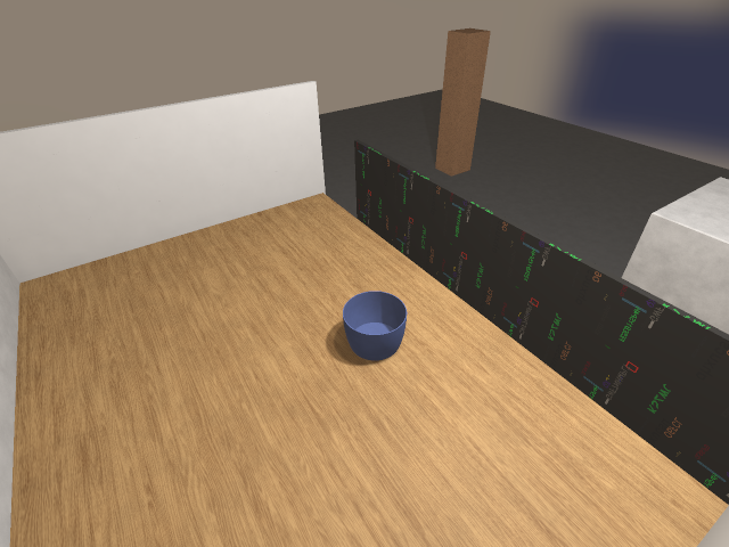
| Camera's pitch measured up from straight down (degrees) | 52 |
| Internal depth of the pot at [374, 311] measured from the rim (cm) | 11 |
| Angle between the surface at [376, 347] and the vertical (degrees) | 5 |
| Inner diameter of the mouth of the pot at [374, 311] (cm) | 16 |
